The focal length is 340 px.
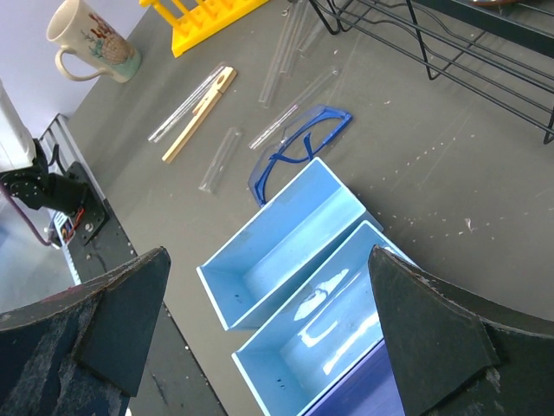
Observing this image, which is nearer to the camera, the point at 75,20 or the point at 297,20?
the point at 297,20

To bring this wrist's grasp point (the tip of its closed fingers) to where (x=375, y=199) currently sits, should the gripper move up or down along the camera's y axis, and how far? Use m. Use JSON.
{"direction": "up", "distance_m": 0.032}

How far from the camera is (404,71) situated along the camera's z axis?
0.380 meters

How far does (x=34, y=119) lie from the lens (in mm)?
786

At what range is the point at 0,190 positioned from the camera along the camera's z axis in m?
0.514

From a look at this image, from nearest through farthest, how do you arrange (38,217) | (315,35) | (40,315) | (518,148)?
(40,315)
(518,148)
(315,35)
(38,217)

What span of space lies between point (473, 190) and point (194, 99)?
43.2cm

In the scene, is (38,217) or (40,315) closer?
(40,315)

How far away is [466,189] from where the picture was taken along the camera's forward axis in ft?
1.027

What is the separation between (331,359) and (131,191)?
1.391 ft

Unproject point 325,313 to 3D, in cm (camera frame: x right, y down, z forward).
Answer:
(4.9, 10.2, 34.0)

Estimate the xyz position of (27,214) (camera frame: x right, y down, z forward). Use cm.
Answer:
(-53.8, 0.8, 72.3)

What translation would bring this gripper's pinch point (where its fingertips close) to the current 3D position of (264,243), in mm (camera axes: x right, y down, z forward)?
(-10, 15, 225)

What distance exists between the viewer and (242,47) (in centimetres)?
53.4

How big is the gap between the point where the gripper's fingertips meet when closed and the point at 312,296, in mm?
175

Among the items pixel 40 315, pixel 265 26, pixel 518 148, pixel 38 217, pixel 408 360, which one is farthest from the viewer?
pixel 38 217

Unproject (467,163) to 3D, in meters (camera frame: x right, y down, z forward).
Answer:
(0.180, -0.045, 0.319)

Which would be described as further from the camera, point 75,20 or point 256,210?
point 75,20

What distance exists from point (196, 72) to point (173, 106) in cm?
6.9

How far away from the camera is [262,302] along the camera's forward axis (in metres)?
0.304

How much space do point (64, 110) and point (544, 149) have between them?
0.922 m

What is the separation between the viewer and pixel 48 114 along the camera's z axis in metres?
0.792

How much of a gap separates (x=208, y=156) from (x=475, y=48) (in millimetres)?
354

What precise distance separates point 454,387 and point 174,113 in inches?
22.59

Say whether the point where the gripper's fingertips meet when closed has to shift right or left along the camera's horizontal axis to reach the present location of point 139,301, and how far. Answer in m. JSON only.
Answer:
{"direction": "left", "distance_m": 0.044}

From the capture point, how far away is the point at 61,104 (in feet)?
2.600

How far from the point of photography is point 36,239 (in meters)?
0.676
